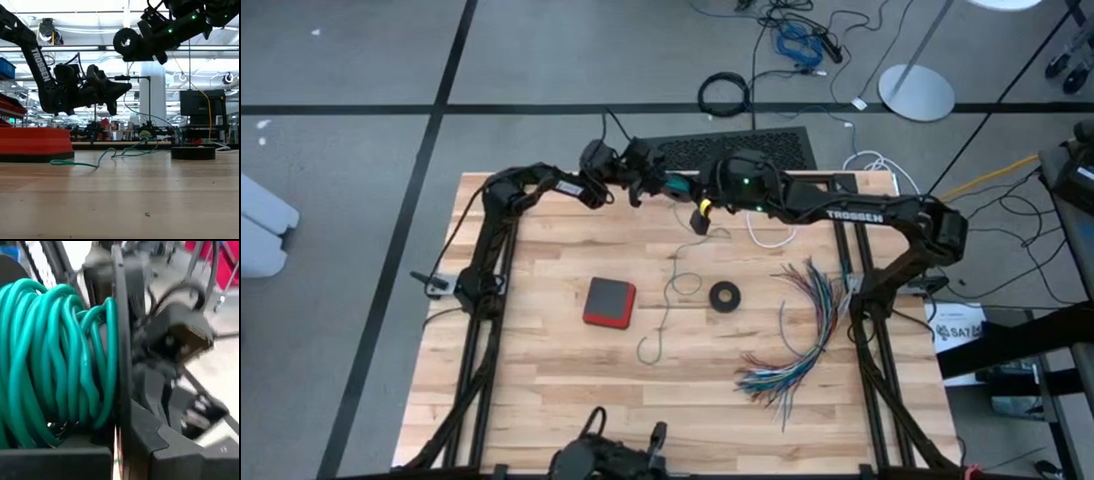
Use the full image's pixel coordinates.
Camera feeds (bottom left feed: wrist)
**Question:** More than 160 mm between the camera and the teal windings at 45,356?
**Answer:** No

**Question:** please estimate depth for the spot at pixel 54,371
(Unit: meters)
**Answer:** 0.079 m

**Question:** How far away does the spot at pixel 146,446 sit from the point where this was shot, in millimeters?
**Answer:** 63 mm

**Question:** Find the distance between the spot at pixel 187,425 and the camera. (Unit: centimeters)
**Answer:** 26.6 cm

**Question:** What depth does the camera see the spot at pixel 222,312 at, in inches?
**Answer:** 110.0 in

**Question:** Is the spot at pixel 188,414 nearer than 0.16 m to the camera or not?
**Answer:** No

